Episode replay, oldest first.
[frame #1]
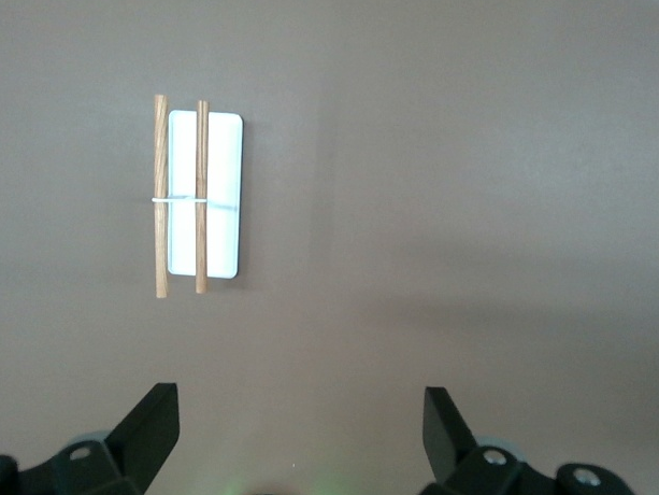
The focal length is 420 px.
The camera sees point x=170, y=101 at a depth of 59.6 cm.
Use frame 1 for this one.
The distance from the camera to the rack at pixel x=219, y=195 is 60.9 cm.
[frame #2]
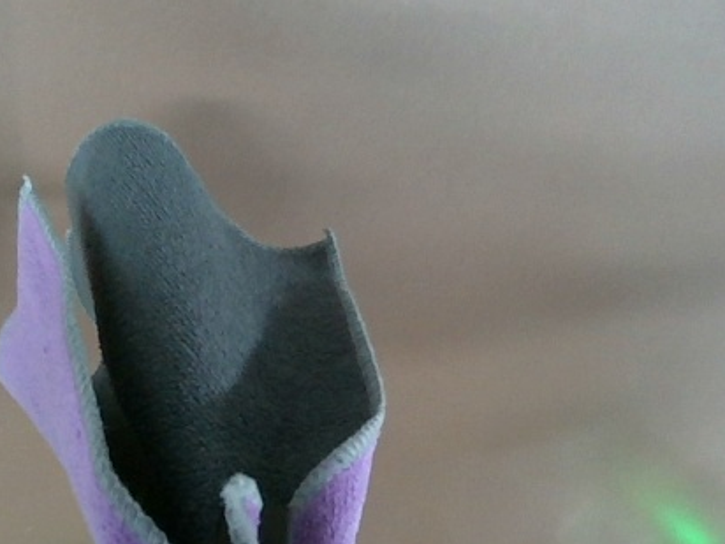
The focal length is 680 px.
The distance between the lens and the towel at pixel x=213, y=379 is 20.6 cm.
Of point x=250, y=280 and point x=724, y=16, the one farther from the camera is point x=724, y=16.
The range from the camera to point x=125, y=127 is 26.3 cm.
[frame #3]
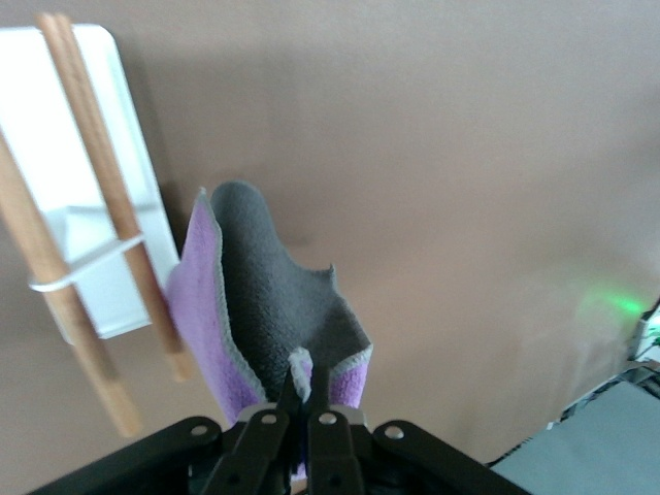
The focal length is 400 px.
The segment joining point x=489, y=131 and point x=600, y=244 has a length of 41.8 cm.
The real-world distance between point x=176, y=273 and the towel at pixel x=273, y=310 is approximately 9.1 cm.
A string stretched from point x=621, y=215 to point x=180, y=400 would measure 79.1 cm.
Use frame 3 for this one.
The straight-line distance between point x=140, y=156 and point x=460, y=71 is 33.7 cm.
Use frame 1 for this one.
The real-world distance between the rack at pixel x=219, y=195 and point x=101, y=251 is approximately 20.5 cm.
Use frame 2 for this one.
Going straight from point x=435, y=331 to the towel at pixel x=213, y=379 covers 37.8 cm.
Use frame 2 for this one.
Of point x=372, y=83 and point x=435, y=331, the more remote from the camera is point x=435, y=331.
